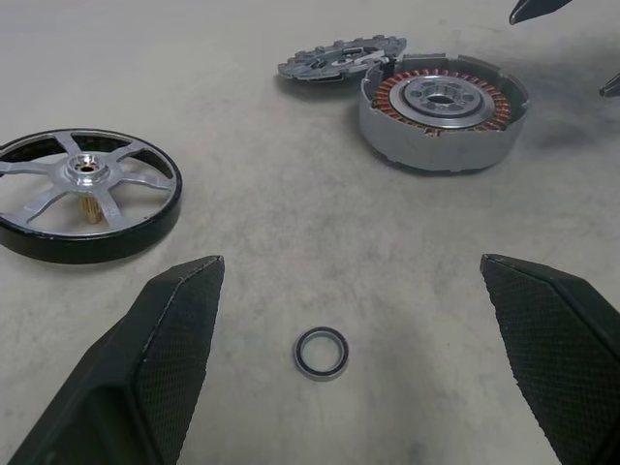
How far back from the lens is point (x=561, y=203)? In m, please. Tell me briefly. In camera coordinates, point (x=561, y=203) has a depth of 0.180 m.
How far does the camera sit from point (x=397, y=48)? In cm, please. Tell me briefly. The estimated depth of point (x=397, y=48) from the camera is 24.6 cm.
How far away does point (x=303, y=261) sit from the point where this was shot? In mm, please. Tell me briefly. In this image, the depth of point (x=303, y=261) is roughly 154 mm.
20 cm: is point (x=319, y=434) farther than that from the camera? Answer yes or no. no
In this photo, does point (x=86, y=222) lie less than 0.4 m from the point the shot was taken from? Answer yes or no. yes
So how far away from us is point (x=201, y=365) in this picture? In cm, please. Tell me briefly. The distance between the lens and point (x=201, y=365) is 8.2 cm.
